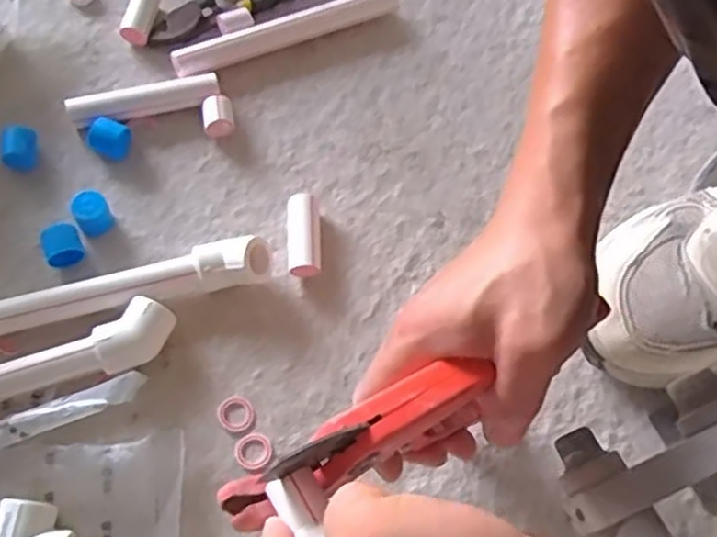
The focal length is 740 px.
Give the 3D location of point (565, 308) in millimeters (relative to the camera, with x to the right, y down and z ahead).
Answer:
(89, 17, 323)

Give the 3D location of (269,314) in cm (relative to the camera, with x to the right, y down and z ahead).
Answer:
(-5.6, 2.9, 46.5)

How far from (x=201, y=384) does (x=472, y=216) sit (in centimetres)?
21.4

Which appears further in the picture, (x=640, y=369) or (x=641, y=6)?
(x=640, y=369)

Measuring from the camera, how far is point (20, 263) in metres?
0.462

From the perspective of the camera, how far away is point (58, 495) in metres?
0.403

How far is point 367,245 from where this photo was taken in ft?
1.614

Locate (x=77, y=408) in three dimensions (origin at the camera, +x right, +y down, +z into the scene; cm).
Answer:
(-14.9, 7.4, 38.4)

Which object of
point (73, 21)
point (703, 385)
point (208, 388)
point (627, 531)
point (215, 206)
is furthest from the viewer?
point (73, 21)

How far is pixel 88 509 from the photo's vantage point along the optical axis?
1.316 feet

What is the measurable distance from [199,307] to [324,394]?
96mm

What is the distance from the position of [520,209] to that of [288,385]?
0.583ft

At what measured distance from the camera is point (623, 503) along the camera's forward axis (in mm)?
343

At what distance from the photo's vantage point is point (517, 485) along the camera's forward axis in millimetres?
431

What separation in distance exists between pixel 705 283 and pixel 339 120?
0.857ft

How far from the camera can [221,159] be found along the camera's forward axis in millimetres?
509

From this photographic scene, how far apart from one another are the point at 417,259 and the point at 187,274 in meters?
0.151

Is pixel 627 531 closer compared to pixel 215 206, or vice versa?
pixel 627 531

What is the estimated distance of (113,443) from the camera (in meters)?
0.411

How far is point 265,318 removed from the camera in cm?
46.3

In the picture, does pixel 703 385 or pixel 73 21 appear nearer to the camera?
pixel 703 385

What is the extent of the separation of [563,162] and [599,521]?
0.166 metres

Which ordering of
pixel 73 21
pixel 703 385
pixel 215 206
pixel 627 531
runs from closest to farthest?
pixel 627 531
pixel 703 385
pixel 215 206
pixel 73 21
